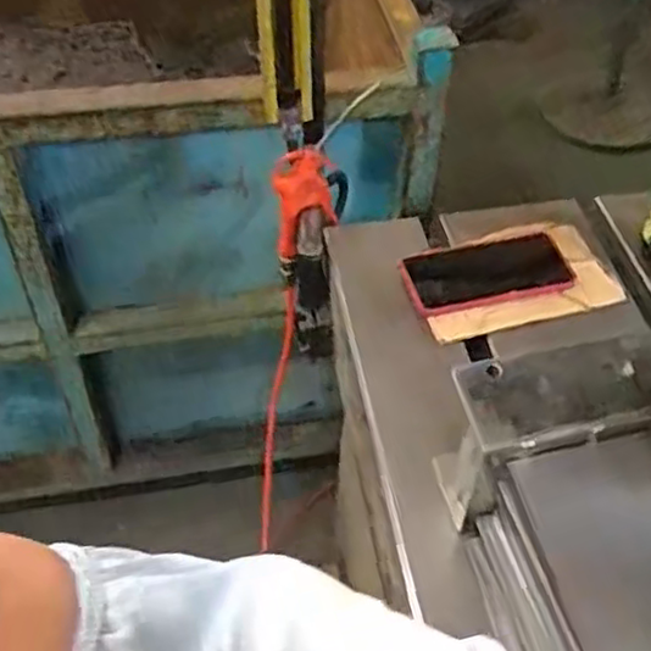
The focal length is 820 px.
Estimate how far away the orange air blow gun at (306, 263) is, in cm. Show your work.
Endpoints: (306, 144), (324, 356)
Physical size ~ 23.7 cm
Size in the image = sqrt((324 - 306)**2 + (356 - 144)**2) = 213 px
Distance from the camera = focal length * physical size / size in the image = 820 * 23.7 / 213 = 91.2 cm
